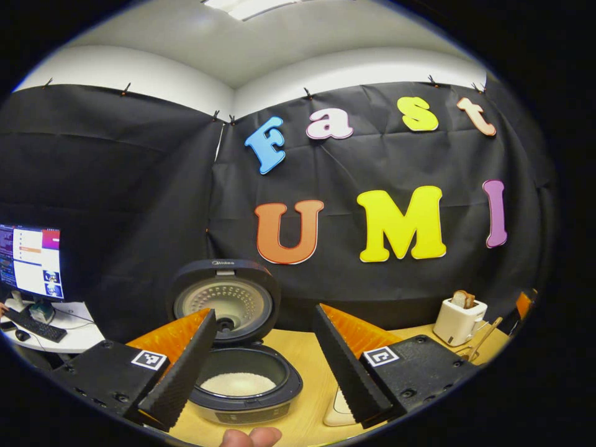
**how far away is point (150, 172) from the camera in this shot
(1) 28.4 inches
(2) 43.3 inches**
(1) 28.4 inches

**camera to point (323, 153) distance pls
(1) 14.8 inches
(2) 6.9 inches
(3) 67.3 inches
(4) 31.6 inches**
(4) 31.6 inches

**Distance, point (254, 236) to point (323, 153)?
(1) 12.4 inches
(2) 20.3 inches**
(2) 20.3 inches

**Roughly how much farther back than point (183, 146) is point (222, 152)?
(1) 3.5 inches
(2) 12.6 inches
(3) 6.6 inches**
(3) 6.6 inches

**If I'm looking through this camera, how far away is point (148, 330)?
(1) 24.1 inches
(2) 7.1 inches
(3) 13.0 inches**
(1) 24.1 inches

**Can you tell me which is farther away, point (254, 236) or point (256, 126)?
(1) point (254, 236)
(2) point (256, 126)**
(2) point (256, 126)

